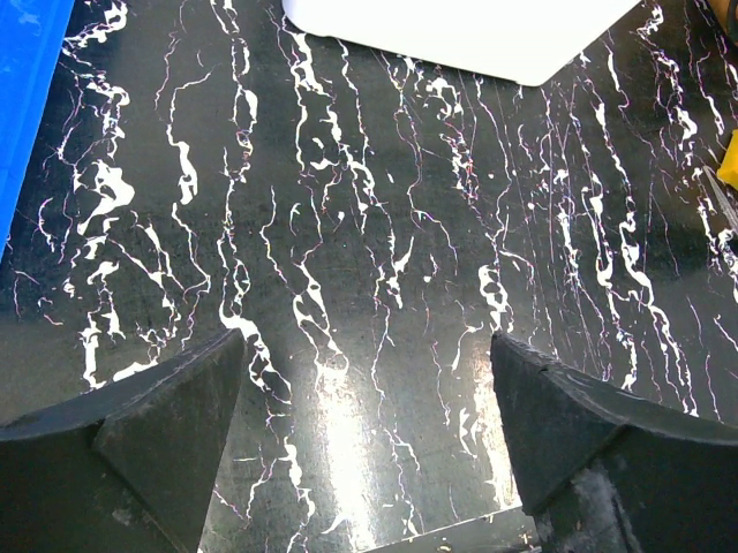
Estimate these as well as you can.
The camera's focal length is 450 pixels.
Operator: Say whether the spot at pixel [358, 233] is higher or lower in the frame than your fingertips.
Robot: higher
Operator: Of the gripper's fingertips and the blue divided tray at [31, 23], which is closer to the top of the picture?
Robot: the blue divided tray at [31, 23]
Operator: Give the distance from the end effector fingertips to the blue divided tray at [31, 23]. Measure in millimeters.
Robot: 366
